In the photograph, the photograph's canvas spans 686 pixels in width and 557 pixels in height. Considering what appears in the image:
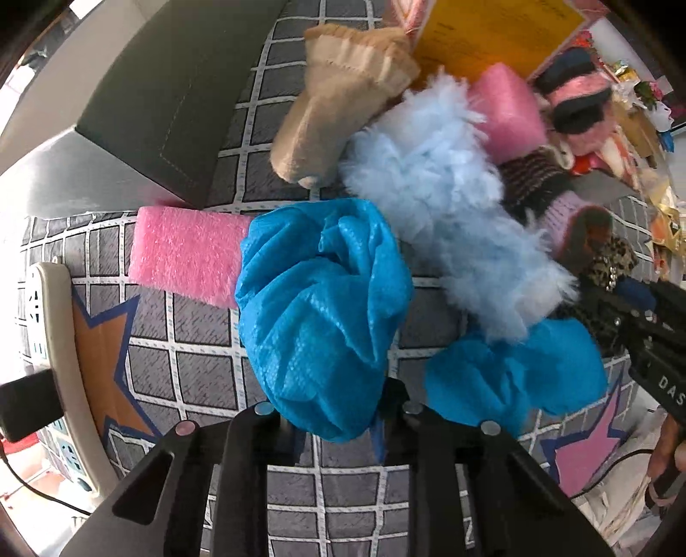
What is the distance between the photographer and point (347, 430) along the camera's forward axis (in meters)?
0.066

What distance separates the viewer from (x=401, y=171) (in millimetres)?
105

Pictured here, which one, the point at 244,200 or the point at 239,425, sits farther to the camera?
the point at 244,200

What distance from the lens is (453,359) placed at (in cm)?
11.4

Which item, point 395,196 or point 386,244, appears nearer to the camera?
point 386,244

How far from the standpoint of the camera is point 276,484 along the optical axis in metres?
0.120

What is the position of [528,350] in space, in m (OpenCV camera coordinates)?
(0.098, 0.030, 0.107)

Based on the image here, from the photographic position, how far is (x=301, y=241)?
83 mm

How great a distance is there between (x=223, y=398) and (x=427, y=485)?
10.9 cm

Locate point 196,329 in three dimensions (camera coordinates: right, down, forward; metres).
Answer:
(-0.071, 0.019, 0.118)

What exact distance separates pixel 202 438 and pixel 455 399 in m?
0.105

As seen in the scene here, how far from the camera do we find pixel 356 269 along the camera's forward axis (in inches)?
3.12

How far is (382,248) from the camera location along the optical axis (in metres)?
0.076

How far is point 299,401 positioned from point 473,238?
0.103 meters

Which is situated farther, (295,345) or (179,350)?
(179,350)

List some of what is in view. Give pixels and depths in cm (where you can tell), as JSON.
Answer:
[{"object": "blue cover", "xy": [322, 309], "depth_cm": 6.6}, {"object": "tan sock", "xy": [335, 124]}]

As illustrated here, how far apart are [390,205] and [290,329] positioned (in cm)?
7.3

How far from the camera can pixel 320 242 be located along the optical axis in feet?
0.275
